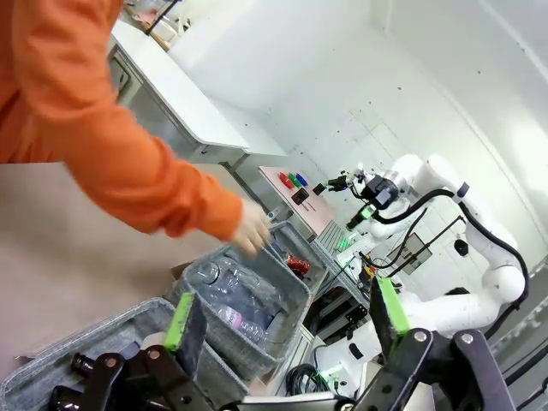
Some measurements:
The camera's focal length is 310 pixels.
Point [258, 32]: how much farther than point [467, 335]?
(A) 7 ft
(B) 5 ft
A
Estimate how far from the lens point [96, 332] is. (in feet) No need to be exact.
1 ft
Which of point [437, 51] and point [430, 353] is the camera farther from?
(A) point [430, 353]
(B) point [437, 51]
B
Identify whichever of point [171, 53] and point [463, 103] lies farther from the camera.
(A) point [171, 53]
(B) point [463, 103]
B
